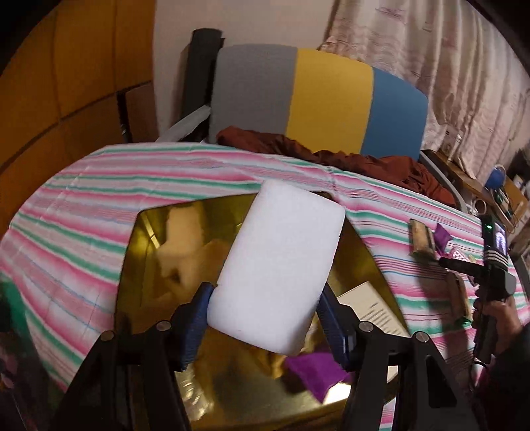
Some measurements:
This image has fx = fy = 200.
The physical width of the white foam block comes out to 2.2 inches.
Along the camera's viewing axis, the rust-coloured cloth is 18.8 inches out.
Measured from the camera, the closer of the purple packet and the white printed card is the purple packet.
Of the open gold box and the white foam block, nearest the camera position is the white foam block.
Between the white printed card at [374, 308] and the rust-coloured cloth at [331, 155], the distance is 16.4 inches.
